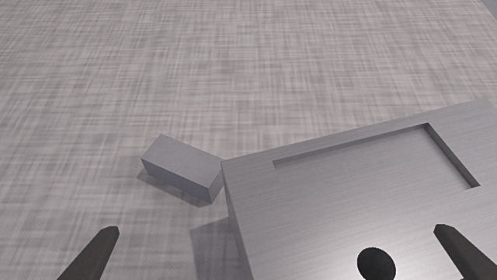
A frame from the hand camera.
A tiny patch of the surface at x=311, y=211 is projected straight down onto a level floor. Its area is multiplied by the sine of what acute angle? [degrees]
approx. 90°
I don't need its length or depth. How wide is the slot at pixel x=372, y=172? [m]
approx. 0.047m
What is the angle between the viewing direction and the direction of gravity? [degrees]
approx. 38°
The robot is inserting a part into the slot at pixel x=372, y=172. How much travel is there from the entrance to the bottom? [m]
approx. 0.005m
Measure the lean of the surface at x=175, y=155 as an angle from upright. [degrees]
approx. 90°
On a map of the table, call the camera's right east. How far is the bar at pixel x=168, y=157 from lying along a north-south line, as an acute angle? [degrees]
approx. 62°
